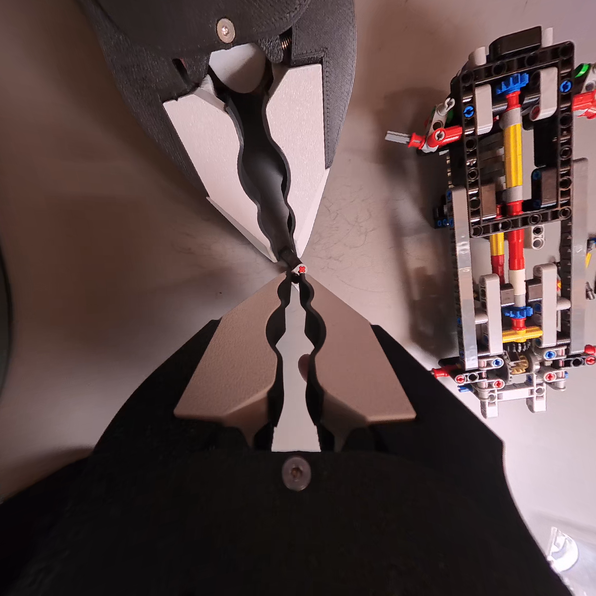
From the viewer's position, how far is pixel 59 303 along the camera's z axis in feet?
0.559

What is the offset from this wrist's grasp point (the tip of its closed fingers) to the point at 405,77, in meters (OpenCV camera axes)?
(0.077, -0.143, 0.026)

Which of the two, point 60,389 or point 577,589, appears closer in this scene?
point 60,389

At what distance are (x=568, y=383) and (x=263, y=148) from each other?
326 millimetres

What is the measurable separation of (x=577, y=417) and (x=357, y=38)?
363 mm

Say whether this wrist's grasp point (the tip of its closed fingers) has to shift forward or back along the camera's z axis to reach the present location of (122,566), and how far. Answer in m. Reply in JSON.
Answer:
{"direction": "back", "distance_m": 0.114}

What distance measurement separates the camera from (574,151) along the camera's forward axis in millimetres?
199

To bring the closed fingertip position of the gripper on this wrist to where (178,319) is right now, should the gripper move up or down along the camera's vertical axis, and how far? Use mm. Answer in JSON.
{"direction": "down", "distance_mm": 30}

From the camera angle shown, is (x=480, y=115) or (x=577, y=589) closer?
(x=480, y=115)

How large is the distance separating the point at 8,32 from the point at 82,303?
16.7 centimetres

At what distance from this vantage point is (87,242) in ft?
0.552

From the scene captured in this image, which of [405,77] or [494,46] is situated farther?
[405,77]

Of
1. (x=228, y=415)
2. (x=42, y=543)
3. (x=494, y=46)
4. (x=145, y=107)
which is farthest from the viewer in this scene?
(x=42, y=543)

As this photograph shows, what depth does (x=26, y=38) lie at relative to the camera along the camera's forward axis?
152 millimetres

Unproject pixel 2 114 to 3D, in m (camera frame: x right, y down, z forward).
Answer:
(-0.183, -0.114, 0.155)

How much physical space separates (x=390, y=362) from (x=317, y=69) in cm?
11.3

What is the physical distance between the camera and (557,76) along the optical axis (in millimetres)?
130

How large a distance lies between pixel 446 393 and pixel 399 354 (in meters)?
0.017

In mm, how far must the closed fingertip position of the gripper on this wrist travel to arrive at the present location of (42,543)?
246

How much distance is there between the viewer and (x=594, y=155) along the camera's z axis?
20.1 cm

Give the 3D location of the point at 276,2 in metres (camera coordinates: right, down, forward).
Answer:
(-0.007, -0.096, 0.081)

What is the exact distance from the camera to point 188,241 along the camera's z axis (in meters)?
0.176

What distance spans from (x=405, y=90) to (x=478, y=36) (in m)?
0.066

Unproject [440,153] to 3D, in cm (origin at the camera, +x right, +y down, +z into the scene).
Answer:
(9.6, -9.8, 16.9)

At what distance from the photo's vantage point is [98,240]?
16.9 cm

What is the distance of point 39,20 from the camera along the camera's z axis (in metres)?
0.151

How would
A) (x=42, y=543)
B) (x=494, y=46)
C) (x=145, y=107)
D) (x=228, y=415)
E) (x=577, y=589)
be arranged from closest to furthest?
1. (x=228, y=415)
2. (x=145, y=107)
3. (x=494, y=46)
4. (x=42, y=543)
5. (x=577, y=589)
